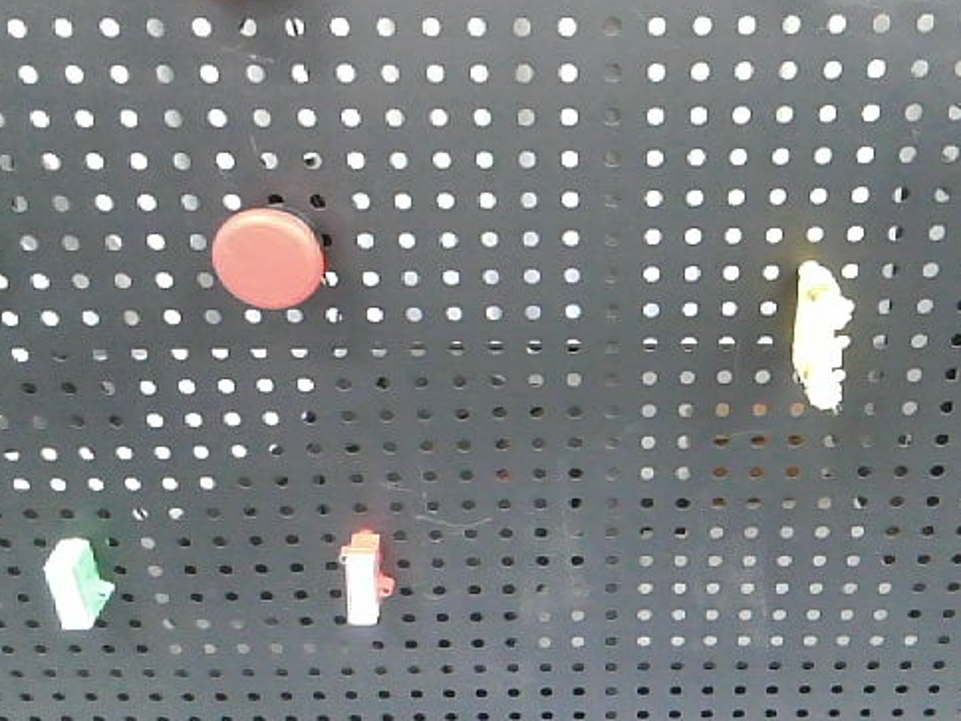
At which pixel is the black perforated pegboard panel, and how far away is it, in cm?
(570, 159), 36.5 cm
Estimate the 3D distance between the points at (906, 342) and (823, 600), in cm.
13.4
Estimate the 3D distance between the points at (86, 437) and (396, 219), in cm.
17.0
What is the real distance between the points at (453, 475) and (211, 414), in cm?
10.4
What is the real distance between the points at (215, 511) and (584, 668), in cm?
18.8
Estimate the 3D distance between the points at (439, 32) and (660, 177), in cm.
9.5
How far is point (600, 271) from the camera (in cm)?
38.6
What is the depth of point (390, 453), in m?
0.42
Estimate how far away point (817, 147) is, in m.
0.36
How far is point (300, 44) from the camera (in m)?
0.34
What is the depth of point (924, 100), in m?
0.36
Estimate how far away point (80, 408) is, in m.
0.41
